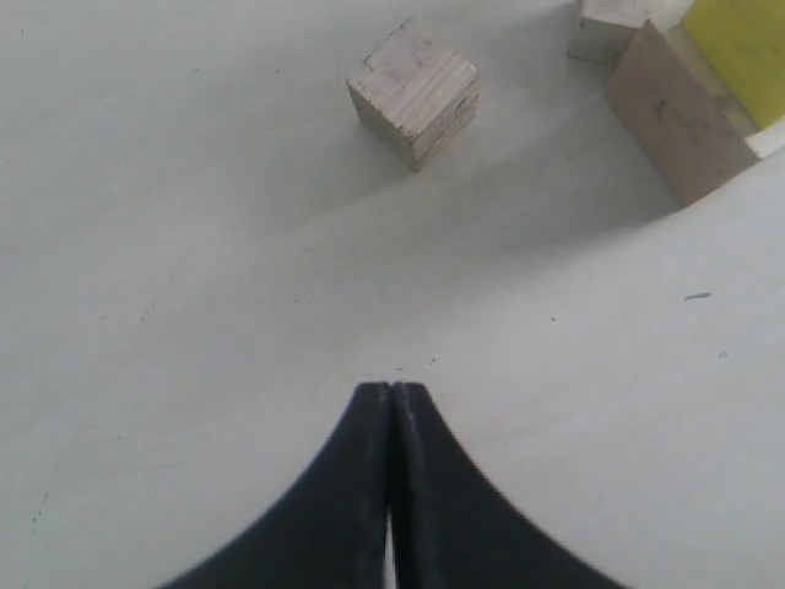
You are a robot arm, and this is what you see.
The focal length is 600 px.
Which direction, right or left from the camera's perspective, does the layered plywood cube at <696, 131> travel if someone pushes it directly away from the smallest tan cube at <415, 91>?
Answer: right
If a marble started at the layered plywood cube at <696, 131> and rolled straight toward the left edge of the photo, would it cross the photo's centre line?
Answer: yes
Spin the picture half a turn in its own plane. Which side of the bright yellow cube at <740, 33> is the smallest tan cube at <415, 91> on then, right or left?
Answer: right
